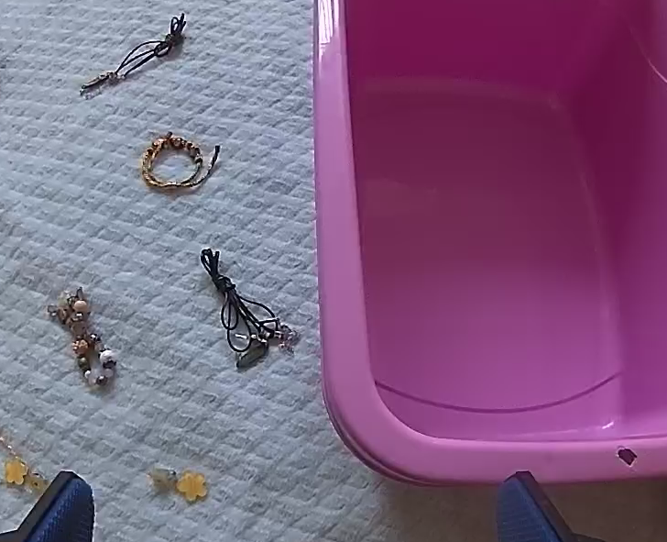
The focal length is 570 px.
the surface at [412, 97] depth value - 469 mm
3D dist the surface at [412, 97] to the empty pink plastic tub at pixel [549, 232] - 161 mm
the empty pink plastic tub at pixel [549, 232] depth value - 427 mm
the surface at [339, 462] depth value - 359 mm
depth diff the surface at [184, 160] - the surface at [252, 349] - 59 mm
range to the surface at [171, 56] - 485 mm
